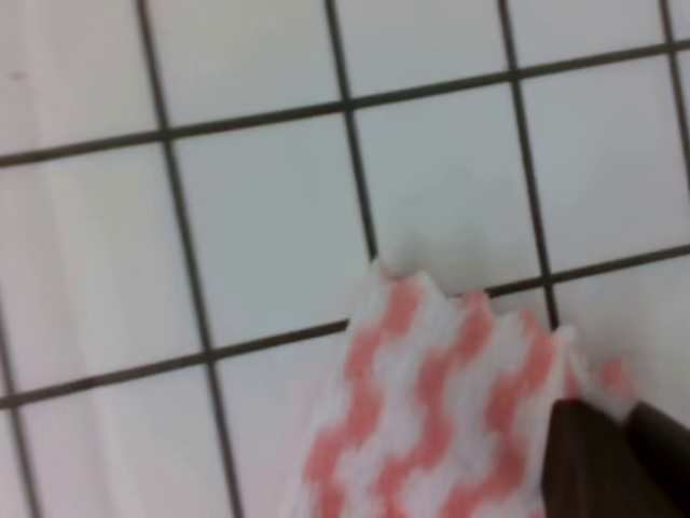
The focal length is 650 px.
How far is it from the spot at (432, 167) over to the spot at (232, 183)?
Options: 2 cm | 4 cm
4 cm

What's the camera's distance to the spot at (383, 281)?
Options: 7 cm | 14 cm
14 cm

Depth of the spot at (432, 167) from the viewer?
Options: 10 cm | 21 cm | 14 cm
14 cm

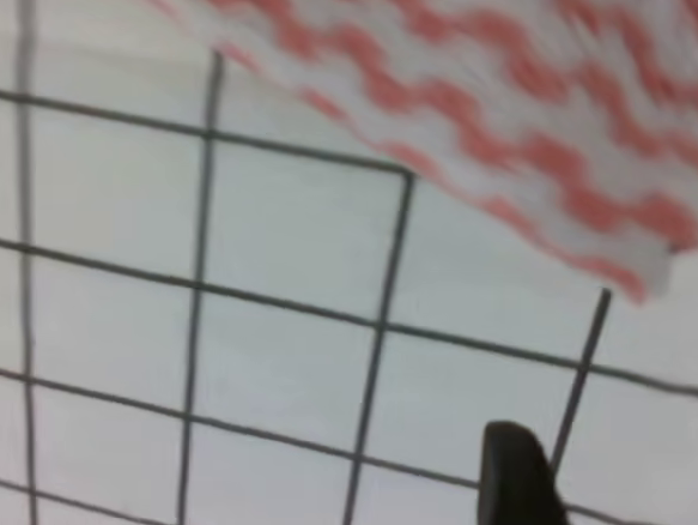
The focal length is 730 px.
How far is it from the spot at (224, 404) over to the spot at (19, 466)?
Options: 32 cm | 7 cm | 20 cm | 12 cm
7 cm

What's the camera's distance to the spot at (266, 438)?
Options: 20 cm | 44 cm
20 cm

Depth of the spot at (381, 240) from the viewer?
Options: 36 cm | 18 cm
18 cm

